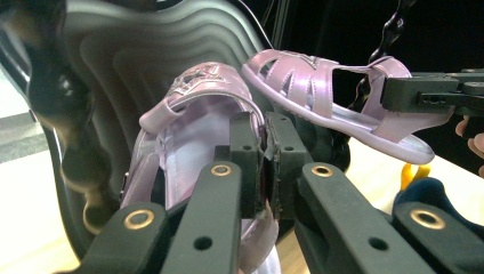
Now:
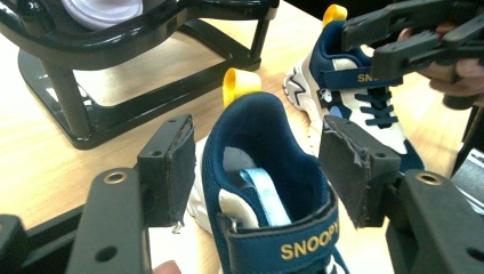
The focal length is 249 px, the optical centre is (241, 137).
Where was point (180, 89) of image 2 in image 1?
hidden
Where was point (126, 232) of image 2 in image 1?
on the gripper
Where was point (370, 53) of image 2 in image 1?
[442, 164]
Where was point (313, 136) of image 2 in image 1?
out of view
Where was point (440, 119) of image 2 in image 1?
out of view
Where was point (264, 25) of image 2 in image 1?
hidden
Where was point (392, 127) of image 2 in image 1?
out of view
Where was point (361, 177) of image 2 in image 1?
on the gripper
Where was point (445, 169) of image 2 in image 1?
out of view
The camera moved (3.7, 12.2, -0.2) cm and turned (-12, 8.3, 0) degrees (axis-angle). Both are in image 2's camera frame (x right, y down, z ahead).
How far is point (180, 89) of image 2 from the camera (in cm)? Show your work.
In image 1: hidden, so can't triangulate
Depth ≈ 29.2 cm
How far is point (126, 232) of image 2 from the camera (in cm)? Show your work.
In image 1: it moves with the camera, so can't triangulate
Depth ≈ 5.4 cm
